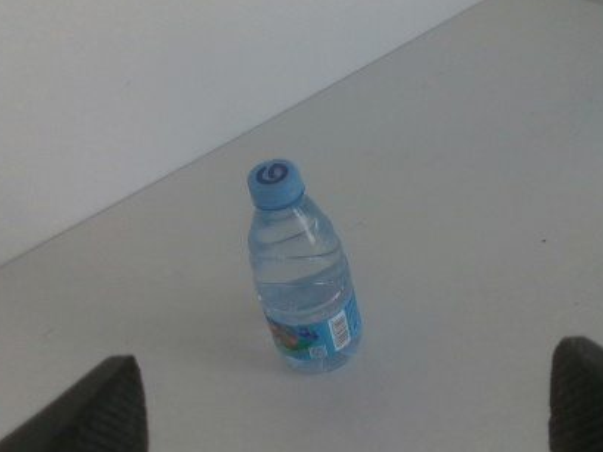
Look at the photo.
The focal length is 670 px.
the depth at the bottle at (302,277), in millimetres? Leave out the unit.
414
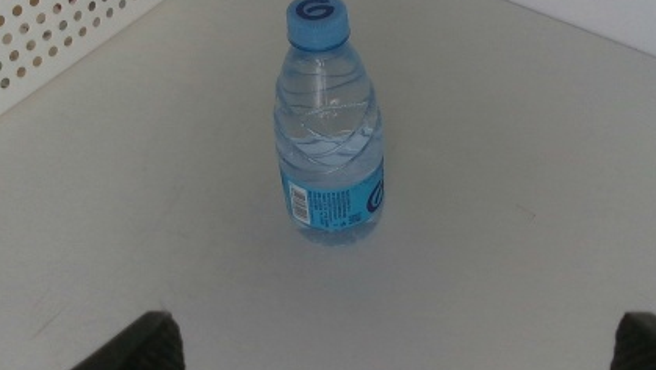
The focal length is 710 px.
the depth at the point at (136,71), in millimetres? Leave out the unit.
600
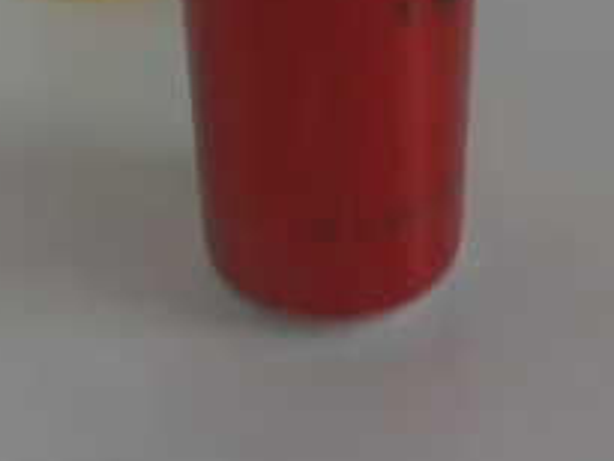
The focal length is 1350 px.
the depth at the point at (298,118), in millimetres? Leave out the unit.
242
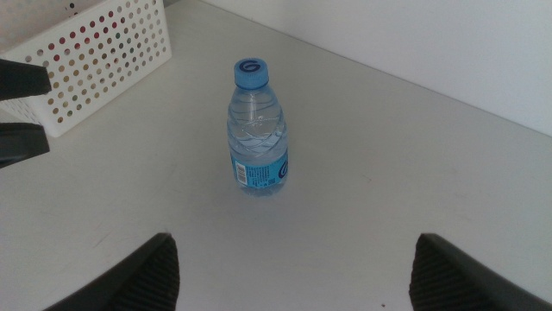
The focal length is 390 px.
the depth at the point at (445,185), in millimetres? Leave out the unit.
465
